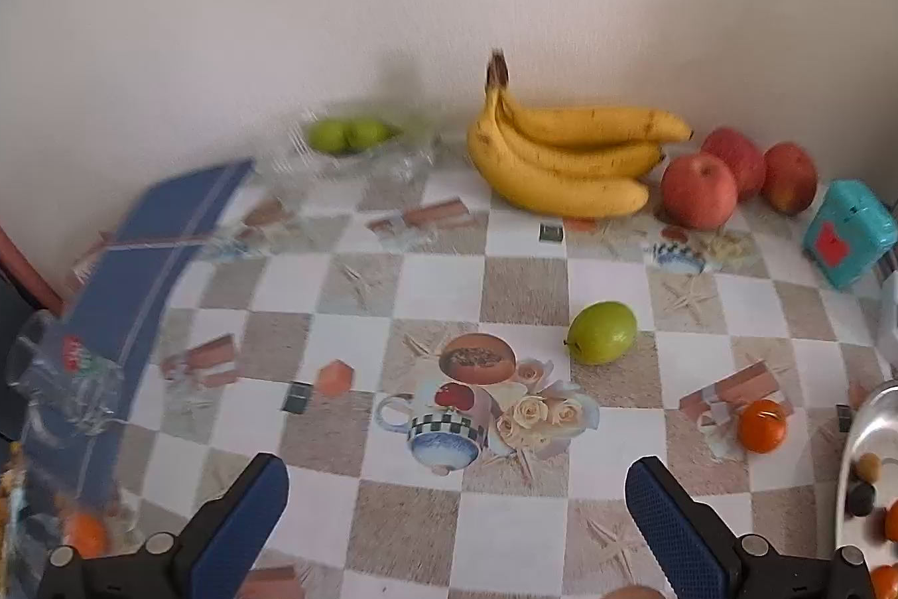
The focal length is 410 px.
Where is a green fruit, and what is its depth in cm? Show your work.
Pixel: (603, 332)
Opposite edges: (588, 306), (614, 359)
Size in pixels = sqrt((614 - 588)**2 + (359 - 306)**2) = 59 px
Actual size ~ 3.8 cm
Depth = focal length * actual size / size in pixels = 410 * 3.8 / 59 = 26.4 cm
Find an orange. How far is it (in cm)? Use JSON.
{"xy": [761, 425], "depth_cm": 20.4}
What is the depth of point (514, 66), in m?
0.356
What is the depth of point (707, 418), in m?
0.239
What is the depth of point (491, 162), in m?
0.333
